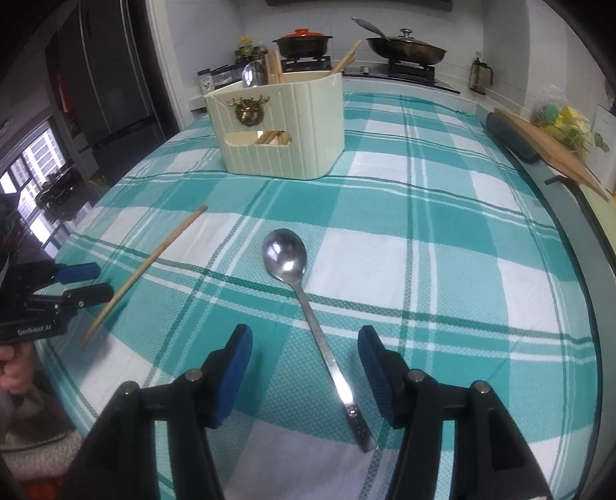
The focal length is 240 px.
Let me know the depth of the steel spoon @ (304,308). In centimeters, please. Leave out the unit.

17

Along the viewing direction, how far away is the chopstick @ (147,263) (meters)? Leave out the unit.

0.22

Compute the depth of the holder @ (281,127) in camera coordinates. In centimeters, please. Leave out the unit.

22

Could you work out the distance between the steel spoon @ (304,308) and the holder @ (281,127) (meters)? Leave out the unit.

0.19

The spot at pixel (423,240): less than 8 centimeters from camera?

No.

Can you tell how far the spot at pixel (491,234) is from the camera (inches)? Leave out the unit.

8

